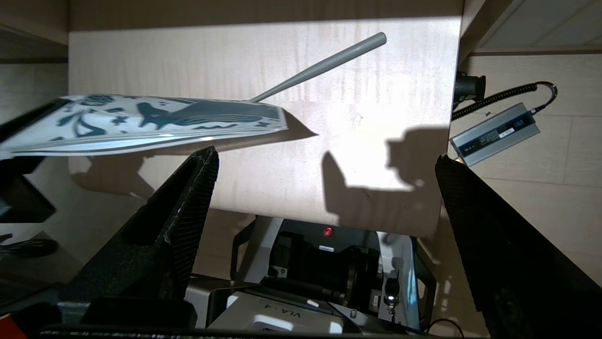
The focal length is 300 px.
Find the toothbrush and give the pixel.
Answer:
(324,63)

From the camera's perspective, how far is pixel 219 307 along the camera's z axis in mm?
513
